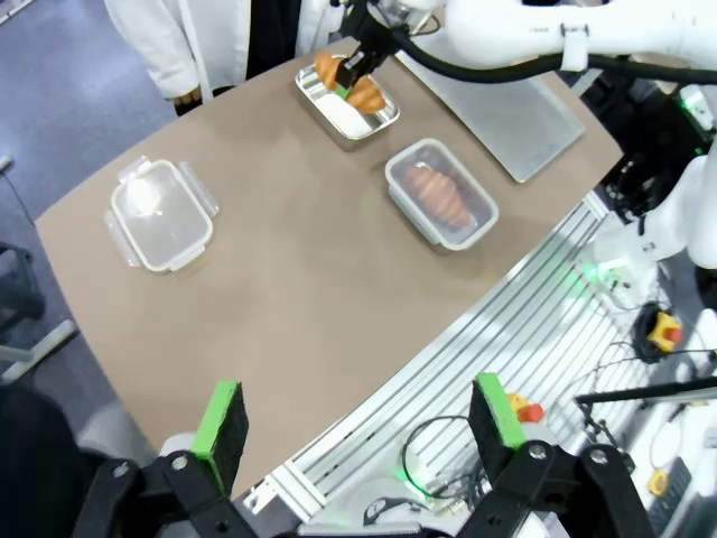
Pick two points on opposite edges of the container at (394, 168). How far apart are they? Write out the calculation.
Actual size ≈ 19.7 cm
Edges: (400, 152), (478, 240)
Apparent size = √((478 - 400)² + (240 - 152)²) = 118 px
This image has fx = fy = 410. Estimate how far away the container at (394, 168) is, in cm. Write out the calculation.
Distance from the camera = focal length · actual size / apparent size = 410 · 19.7 / 118 = 68.4 cm
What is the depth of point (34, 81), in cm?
155.1
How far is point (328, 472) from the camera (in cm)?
69.0
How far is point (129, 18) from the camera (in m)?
0.493
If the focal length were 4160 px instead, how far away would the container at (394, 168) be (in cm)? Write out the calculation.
Distance from the camera = focal length · actual size / apparent size = 4160 · 19.7 / 118 = 694.5 cm
